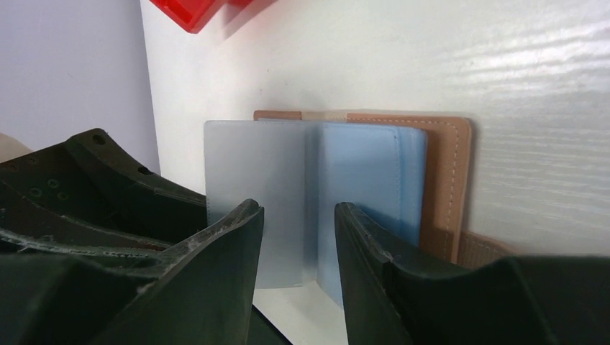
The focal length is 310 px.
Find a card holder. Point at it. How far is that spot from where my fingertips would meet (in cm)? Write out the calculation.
Where the fingertips would meet: pixel (297, 209), depth ≈ 14.9 cm
Card holder: pixel (303, 165), depth ≈ 16.2 cm
Ahead = object depth − fingertip depth = 16.2 − 14.9 = 1.3 cm
Right of the fingertips ≈ 0.3 cm
Down from the fingertips ≈ -2.1 cm
Distance = √(ahead² + right² + down²) = √(1.3² + 0.3² + (-2.1)²) = 2.5 cm
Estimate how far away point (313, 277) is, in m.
0.18
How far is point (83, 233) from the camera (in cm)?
13.8
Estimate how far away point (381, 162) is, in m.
0.13
